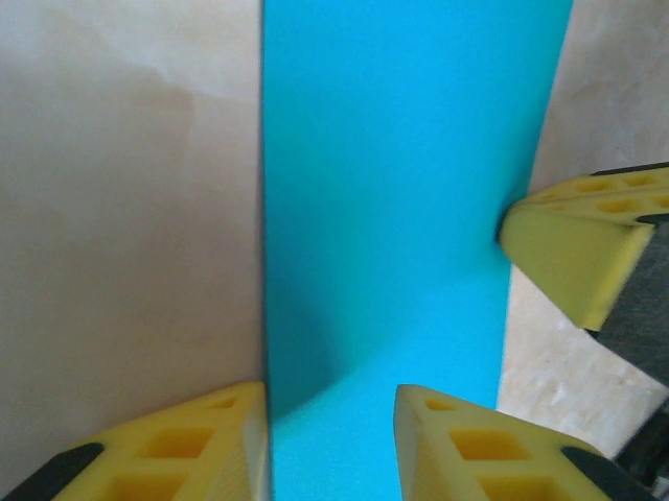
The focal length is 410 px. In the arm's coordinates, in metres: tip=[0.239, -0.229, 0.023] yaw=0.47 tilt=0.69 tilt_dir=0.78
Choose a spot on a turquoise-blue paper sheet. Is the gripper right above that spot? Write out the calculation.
Turquoise-blue paper sheet: at (405, 106)
Spot straight below the gripper: (306, 384)
Gap right in the image ≈ 0.028 m
Gap up in the image ≈ 0.066 m
Image right, in the arm's axes = (cos(yaw), sin(yaw)) = (cos(0.47), sin(0.47)) = (0.892, 0.453)
Image up, in the arm's axes = (-sin(yaw), cos(yaw)) = (-0.453, 0.892)
Move = gap right × image right + gap up × image up = 0.028 × (0.892, 0.453) + 0.066 × (-0.453, 0.892) = (-0.005, 0.072) m
Target = tip + move = (0.239, -0.229) + (-0.005, 0.072) = (0.234, -0.157) m
Distance to move = √((-0.005)² + 0.072²) = 0.072 m
Lined up (within 0.02 m)? 0.072 ≥ 0.02, so no
